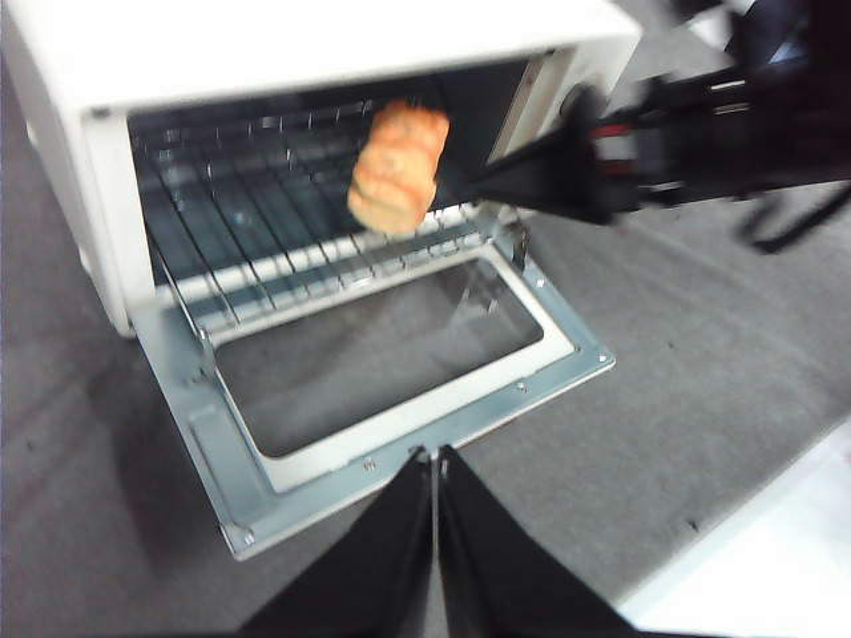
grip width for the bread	0.054 m
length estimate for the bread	0.086 m
